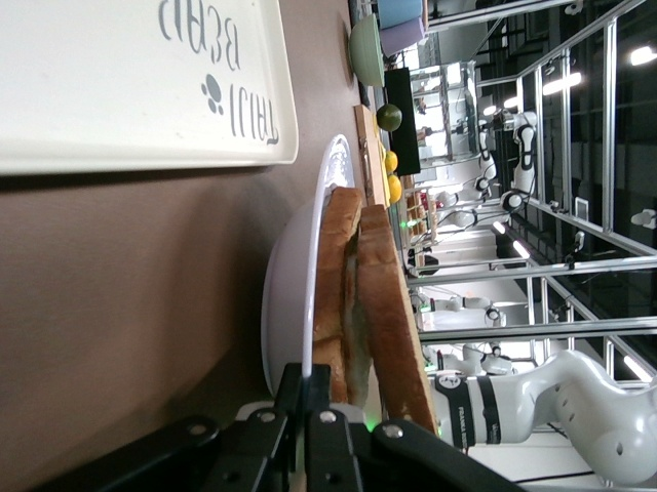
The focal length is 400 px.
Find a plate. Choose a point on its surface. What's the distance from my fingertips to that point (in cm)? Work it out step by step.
Where the fingertips would meet: at (306, 400), depth ≈ 16.4 cm
Plate: at (288, 296), depth ≈ 17.5 cm
Ahead = object depth - fingertip depth = 17.5 - 16.4 = 1.1 cm
Right of the fingertips ≈ -0.8 cm
Down from the fingertips ≈ -4.2 cm
Straight-line distance = √(ahead² + right² + down²) = √(1.1² + (-0.8)² + (-4.2)²) = 4.4 cm
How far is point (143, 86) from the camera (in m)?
0.145
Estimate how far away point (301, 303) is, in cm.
17.0
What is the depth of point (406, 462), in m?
0.099
